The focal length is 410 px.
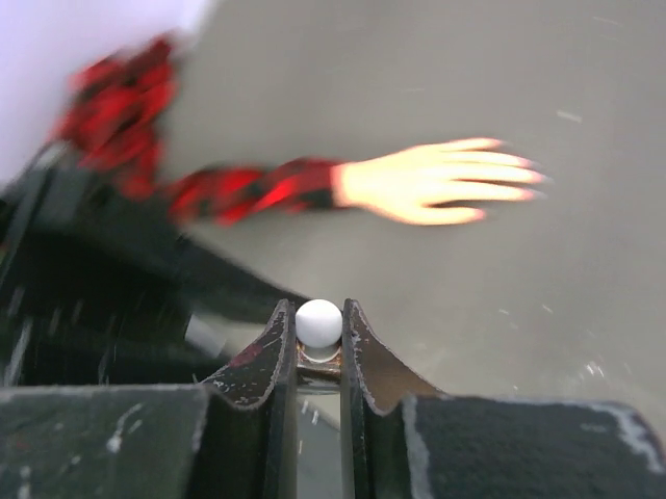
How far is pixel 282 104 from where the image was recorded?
529 mm

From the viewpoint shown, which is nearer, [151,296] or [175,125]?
[151,296]

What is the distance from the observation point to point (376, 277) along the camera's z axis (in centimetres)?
45.3

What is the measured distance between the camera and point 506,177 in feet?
1.36

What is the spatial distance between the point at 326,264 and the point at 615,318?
291mm

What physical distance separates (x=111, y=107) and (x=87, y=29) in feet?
0.36

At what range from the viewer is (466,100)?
451 millimetres

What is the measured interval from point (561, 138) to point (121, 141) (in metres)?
0.55

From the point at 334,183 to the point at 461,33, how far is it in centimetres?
23.2

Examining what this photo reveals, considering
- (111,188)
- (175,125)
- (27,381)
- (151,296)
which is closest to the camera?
(27,381)

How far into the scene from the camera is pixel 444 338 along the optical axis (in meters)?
0.42

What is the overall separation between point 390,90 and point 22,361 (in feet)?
1.53

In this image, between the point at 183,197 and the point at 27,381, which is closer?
the point at 27,381

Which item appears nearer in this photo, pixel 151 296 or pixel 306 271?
pixel 151 296

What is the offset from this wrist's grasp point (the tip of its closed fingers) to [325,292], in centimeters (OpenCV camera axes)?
(-0.5, 2.5, 32.0)

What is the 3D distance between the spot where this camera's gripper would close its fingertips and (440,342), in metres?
0.30

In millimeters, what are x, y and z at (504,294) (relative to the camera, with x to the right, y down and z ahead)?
(172, 42, 407)

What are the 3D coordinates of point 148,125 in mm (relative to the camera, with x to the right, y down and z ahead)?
(-265, -184, 582)

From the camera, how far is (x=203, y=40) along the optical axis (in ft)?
1.94

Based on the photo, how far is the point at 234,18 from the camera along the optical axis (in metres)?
0.58

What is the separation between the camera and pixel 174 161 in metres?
0.57

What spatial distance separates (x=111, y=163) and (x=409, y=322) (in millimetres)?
441

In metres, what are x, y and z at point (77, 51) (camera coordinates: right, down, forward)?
(-0.346, -0.274, 0.546)

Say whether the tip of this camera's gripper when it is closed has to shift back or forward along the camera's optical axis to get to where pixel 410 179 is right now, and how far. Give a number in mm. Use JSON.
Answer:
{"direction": "forward", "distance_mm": 271}

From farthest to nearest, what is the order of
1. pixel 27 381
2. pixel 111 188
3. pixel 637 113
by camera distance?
pixel 637 113 > pixel 111 188 > pixel 27 381

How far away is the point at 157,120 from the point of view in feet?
1.95

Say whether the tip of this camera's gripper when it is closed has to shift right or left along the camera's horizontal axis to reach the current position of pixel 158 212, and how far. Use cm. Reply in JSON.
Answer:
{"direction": "left", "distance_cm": 5.4}
